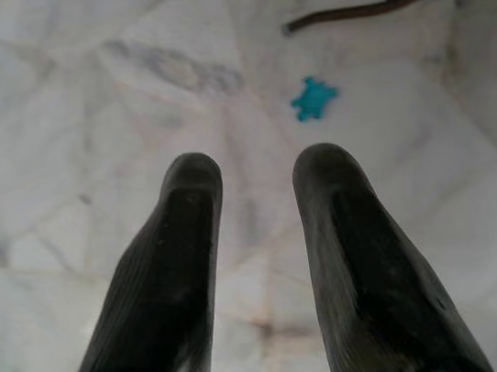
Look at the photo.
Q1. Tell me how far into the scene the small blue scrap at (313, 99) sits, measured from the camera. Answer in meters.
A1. Roughly 0.771 meters.

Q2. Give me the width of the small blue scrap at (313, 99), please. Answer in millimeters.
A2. Approximately 64 millimeters.

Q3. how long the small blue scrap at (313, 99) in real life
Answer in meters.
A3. That's around 0.100 meters.

